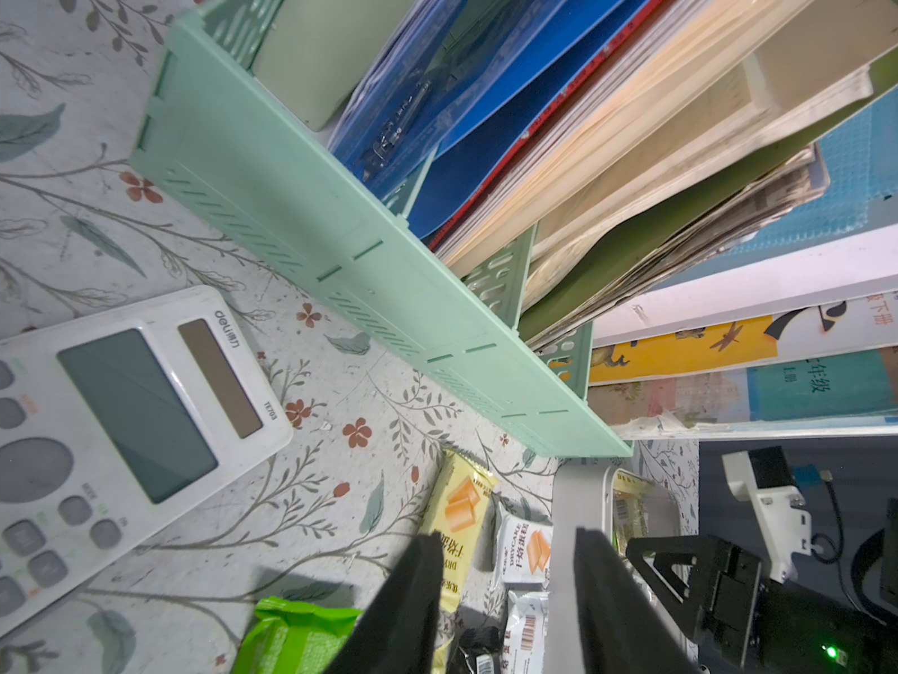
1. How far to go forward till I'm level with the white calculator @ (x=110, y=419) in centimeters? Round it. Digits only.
5
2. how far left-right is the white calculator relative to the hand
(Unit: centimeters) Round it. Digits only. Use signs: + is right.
-14
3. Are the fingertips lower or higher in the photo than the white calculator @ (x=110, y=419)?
lower
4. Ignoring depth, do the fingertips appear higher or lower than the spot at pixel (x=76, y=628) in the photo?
higher
